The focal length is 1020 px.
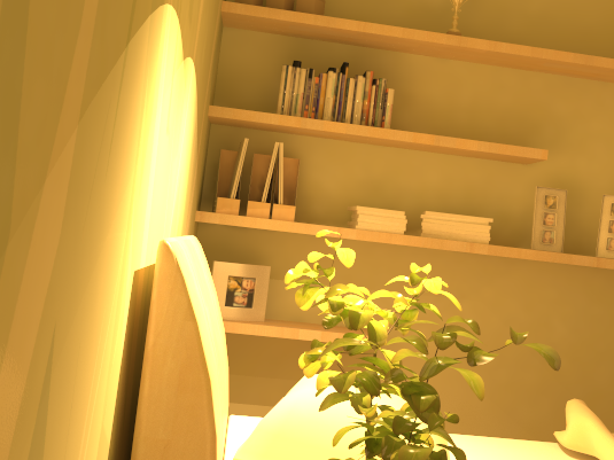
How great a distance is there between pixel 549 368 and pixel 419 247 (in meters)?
0.76

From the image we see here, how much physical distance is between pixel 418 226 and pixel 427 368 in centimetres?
278

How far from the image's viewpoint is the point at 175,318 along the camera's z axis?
2.00 meters

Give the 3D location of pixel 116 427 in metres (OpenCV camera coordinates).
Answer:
(-0.36, 0.38, 2.02)

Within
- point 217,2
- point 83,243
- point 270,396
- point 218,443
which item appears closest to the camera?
point 83,243

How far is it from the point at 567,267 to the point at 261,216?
4.40ft

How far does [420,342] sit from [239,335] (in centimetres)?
273

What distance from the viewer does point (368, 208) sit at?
3.92 metres

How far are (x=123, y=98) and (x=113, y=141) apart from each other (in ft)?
0.27

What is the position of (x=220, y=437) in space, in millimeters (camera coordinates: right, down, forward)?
(-182, 445, 2234)

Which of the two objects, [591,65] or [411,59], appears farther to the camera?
[411,59]

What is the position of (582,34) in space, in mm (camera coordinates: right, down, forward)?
(1181, -839, 4260)

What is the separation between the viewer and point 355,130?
3.91m

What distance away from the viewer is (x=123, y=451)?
2.22 meters

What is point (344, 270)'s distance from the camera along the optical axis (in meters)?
4.21

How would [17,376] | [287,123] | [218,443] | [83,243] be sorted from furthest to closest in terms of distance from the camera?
[287,123], [218,443], [83,243], [17,376]

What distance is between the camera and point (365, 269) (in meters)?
4.21

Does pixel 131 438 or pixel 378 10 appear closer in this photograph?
pixel 131 438

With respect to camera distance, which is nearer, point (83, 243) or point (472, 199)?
point (83, 243)

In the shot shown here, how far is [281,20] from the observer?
389 cm

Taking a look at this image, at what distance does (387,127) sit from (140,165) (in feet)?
7.21

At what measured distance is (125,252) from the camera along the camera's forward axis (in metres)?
1.81

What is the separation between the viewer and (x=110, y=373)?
1.82 metres
